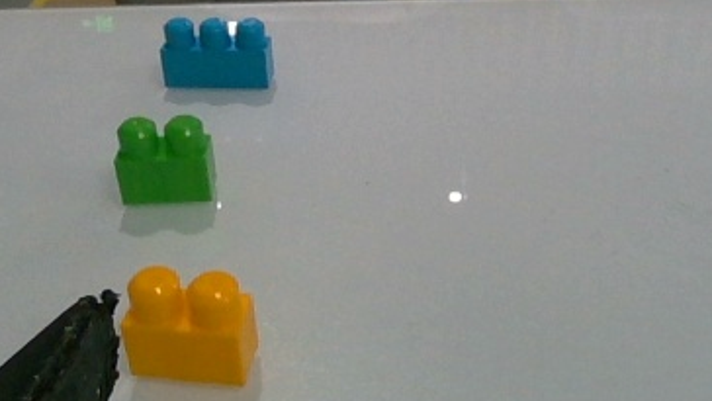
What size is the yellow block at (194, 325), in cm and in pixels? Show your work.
Actual size ≈ 6.8 cm
Edge pixels: (124, 319), (256, 332)
Size in pixels = √((256 − 124)² + (332 − 319)²) = 133 px
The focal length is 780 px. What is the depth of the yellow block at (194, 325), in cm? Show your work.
Depth = focal length × actual size ÷ size in pixels = 780 × 6.8 ÷ 133 = 39.9 cm
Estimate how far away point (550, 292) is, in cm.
47.2
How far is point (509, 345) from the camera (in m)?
0.436
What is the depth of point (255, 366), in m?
0.429
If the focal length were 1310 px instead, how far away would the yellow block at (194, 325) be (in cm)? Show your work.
Depth = focal length × actual size ÷ size in pixels = 1310 × 6.8 ÷ 133 = 67.0 cm
